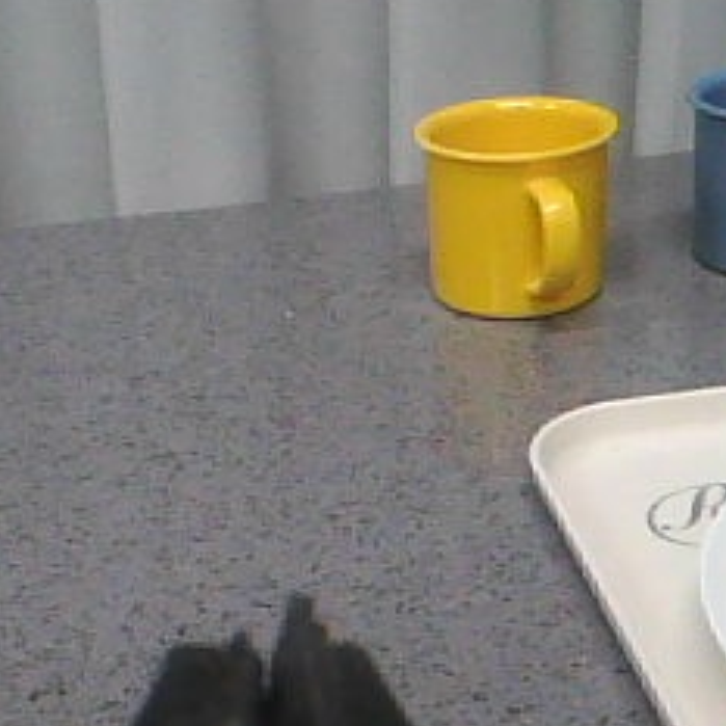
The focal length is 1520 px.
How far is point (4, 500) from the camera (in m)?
0.49
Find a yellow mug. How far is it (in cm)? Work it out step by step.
Location: (515, 179)
Opposite edges: (428, 207), (606, 207)
Apparent size = 606 - 428 = 178 px
Physical size: about 6.6 cm
Distance = focal length * physical size / apparent size = 1520 * 6.6 / 178 = 56.4 cm
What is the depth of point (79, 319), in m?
0.62
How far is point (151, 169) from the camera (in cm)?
72.7
